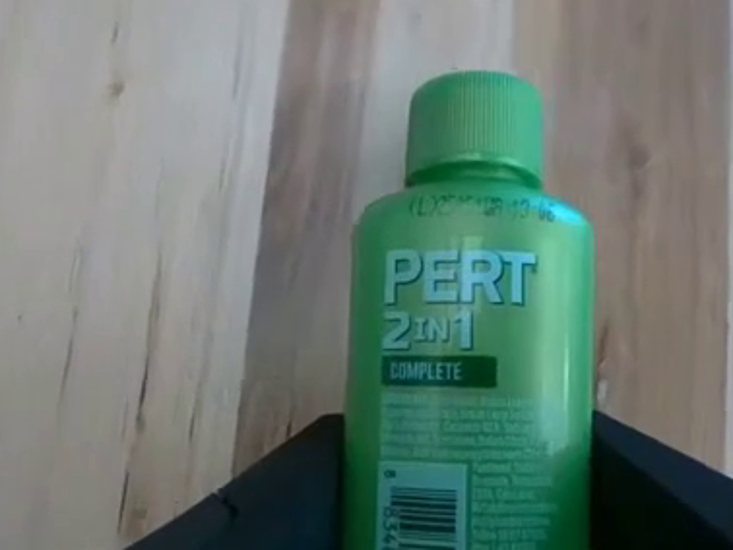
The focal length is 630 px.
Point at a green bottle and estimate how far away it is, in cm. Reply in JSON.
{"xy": [468, 382], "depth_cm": 8.4}
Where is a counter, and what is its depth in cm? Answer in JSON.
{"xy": [28, 268], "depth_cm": 11.0}
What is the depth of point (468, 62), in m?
0.119
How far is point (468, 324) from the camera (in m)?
0.085
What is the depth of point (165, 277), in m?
0.111
